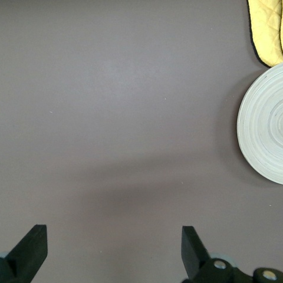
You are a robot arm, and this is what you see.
What's the depth of the spot at <34, 34> in this frame (cm)? No need to be exact. Spell it out. Answer: Fifty-two centimetres.
Report the depth value at the spot at <105, 121>. I need it in cm. No need to be exact. Spell it out. Answer: Fifty-five centimetres.
i need the depth for the spot at <153, 98>
I need it in cm. No need to be exact. Spell it out. Answer: Fifty-five centimetres.
How much distance separates the camera from the spot at <91, 271> (cm)? No need to be exact. Spell it out. Answer: Sixty-one centimetres.
For this image, determine the depth of the spot at <138, 190>. I need it in cm. No need to be exact. Spell it out. Answer: Fifty-eight centimetres.
How far from the camera would you say the spot at <252, 142> is (cm)? No need to be exact. Spell it out. Answer: Fifty-six centimetres.
